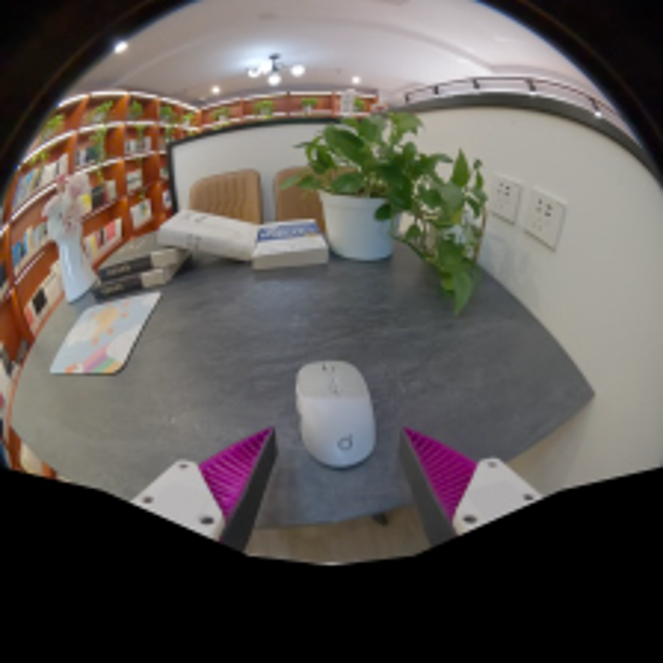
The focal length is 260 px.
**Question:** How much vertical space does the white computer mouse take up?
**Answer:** Roughly 37 mm

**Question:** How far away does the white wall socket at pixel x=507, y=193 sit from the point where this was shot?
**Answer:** Roughly 365 mm

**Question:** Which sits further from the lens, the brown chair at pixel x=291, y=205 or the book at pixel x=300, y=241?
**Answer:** The brown chair

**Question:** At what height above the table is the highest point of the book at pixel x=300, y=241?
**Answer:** Roughly 32 mm

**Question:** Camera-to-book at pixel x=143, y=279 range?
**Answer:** Roughly 414 mm

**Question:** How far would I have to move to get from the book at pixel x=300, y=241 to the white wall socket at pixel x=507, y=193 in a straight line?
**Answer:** Roughly 437 mm

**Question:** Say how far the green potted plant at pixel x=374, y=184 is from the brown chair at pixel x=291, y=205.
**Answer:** Roughly 713 mm

